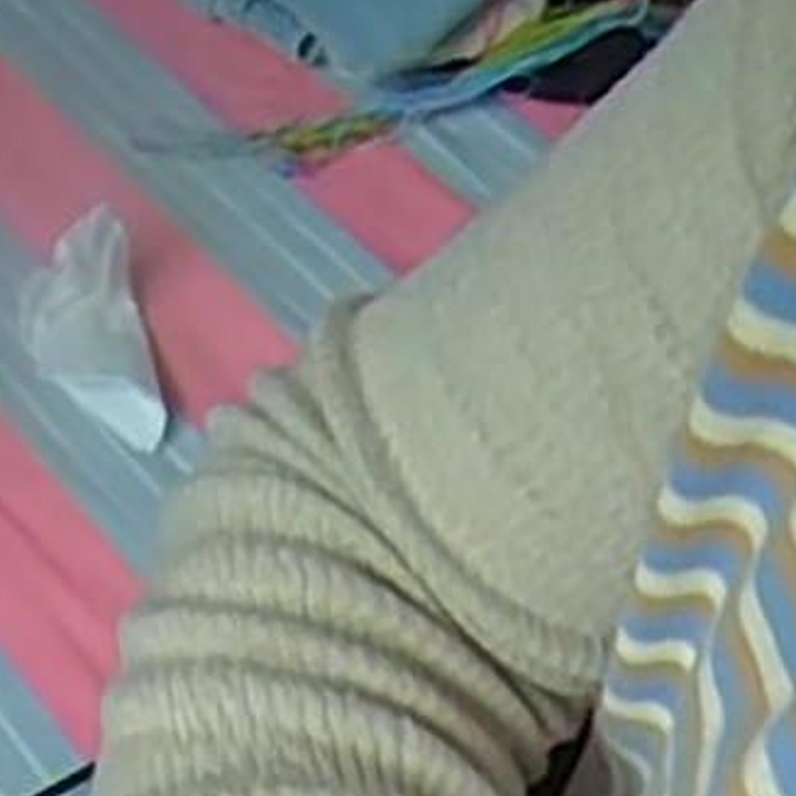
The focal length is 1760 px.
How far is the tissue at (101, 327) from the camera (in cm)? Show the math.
Endpoints: (95, 206), (152, 453)
True size ≈ 11.1 cm
Apparent size = √((152 - 95)² + (453 - 206)²) = 253 px
Depth = focal length · true size / apparent size = 1760 · 11.1 / 253 = 77.2 cm
